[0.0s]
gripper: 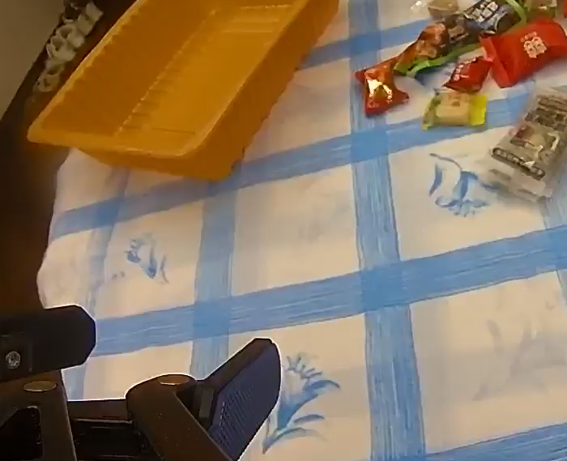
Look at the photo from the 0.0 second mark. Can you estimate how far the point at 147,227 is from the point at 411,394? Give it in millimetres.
around 242 millimetres
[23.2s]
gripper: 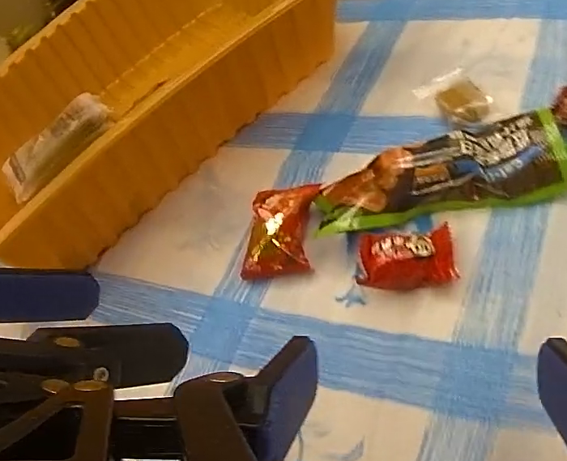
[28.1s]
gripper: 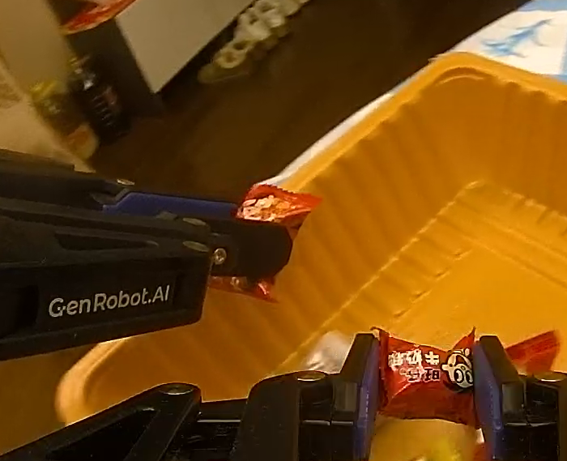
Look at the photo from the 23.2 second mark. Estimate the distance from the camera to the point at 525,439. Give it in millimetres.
around 180 millimetres
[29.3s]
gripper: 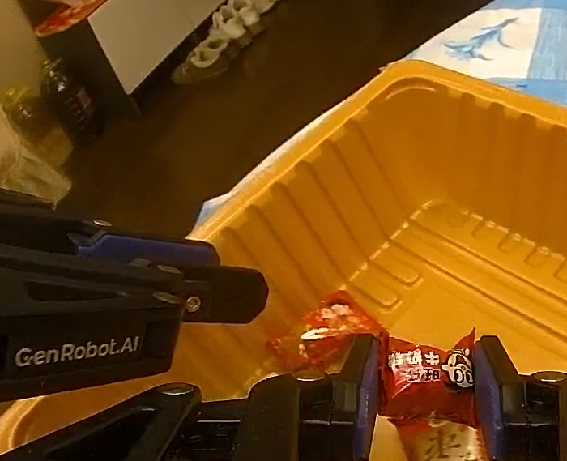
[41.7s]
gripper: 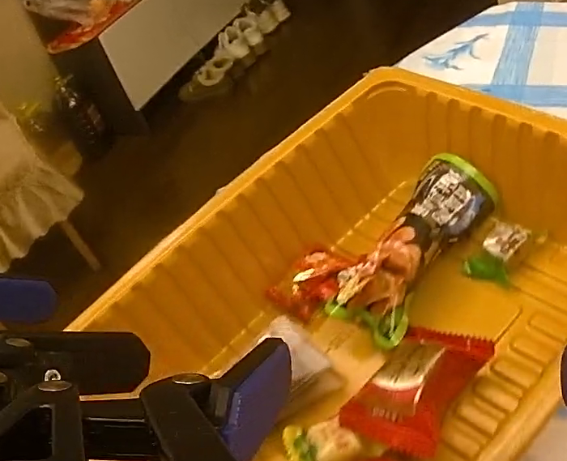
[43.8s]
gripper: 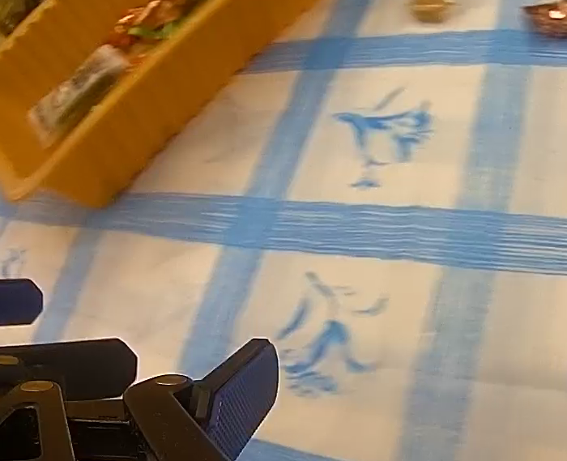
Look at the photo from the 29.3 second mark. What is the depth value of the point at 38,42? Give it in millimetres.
around 1932 millimetres
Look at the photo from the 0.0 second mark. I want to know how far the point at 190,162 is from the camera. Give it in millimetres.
around 418 millimetres
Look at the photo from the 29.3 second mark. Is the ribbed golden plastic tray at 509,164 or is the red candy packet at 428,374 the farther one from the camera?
the ribbed golden plastic tray
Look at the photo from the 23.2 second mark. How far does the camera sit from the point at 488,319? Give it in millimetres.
around 213 millimetres
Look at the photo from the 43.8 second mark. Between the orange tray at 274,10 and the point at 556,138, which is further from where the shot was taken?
the orange tray at 274,10
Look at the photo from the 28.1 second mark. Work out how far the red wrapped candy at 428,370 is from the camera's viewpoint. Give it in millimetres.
around 132 millimetres
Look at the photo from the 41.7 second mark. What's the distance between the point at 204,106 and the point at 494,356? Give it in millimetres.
around 1966 millimetres
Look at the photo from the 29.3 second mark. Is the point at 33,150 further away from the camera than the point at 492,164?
yes
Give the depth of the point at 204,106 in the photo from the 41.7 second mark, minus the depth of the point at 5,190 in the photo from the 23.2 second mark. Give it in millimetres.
1742 millimetres
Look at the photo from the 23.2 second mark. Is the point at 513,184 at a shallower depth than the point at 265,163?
yes
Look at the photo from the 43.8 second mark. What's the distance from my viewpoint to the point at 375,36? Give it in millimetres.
around 342 millimetres
